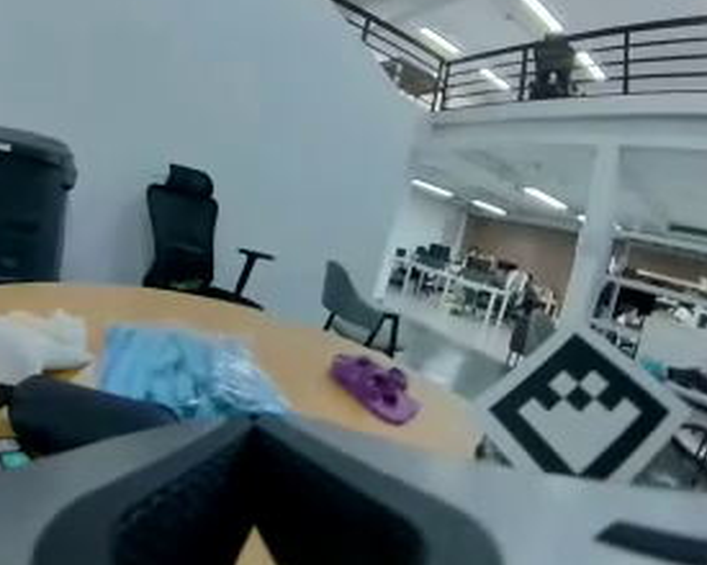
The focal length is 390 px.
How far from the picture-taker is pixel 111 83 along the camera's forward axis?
161.7 cm

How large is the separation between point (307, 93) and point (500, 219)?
4.76 m

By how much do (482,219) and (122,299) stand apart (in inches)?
250.37

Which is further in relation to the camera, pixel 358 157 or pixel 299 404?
pixel 358 157

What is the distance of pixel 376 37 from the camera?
4057mm

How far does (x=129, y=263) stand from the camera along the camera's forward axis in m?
1.97

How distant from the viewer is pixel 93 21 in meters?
1.44

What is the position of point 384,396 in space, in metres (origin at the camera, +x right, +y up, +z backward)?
(0.054, -0.190, -0.654)

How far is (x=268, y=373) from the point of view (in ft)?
2.07

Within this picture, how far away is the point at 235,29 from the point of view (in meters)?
1.98

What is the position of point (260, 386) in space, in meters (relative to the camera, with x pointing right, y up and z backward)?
(-0.119, -0.142, -0.507)

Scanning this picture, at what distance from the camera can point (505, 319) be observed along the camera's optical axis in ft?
19.44

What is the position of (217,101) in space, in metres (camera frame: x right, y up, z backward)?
(-0.789, 1.092, -2.053)

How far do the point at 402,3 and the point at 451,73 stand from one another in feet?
3.97

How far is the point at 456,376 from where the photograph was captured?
344.9 cm

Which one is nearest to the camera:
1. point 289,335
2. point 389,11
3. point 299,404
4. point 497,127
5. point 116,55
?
point 299,404

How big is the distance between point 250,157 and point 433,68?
3.54m

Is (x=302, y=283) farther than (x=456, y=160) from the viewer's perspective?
No

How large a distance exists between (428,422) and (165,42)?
2.24 metres

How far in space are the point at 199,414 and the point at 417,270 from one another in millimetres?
5950

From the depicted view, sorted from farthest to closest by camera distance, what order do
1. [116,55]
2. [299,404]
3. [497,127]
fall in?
[497,127], [116,55], [299,404]

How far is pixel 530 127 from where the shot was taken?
3.85 metres
